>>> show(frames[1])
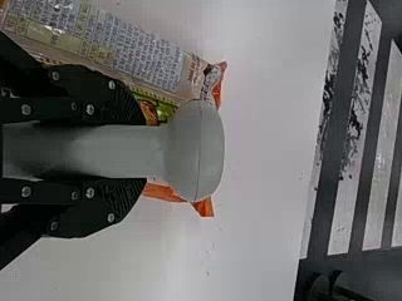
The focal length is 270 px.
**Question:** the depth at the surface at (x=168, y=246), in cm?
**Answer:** 31.6 centimeters

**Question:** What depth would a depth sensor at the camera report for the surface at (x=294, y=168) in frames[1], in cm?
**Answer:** 45.7 centimeters

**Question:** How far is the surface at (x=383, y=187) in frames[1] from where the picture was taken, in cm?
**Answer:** 281.6 centimeters

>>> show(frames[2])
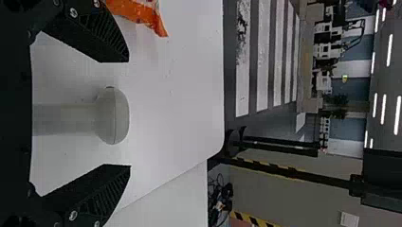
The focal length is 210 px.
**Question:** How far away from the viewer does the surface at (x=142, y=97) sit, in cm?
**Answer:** 34.1 centimeters

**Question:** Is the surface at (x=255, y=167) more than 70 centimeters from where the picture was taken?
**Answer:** yes

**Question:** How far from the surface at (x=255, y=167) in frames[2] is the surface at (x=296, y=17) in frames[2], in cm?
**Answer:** 510.0 centimeters

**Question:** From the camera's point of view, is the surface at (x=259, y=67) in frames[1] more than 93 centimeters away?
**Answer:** no

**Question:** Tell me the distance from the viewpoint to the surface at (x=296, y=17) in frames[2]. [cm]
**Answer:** 518.7 centimeters

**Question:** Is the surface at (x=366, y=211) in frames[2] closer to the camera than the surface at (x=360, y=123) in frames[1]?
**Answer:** yes

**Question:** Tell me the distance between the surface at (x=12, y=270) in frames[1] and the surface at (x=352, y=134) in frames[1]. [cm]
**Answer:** 250.4 centimeters

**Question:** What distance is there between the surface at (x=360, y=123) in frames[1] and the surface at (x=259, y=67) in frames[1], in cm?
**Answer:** 239.2 centimeters

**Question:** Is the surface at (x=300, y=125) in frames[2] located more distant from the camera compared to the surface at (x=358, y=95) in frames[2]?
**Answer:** no

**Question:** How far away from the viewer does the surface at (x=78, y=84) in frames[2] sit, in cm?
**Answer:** 25.6 centimeters

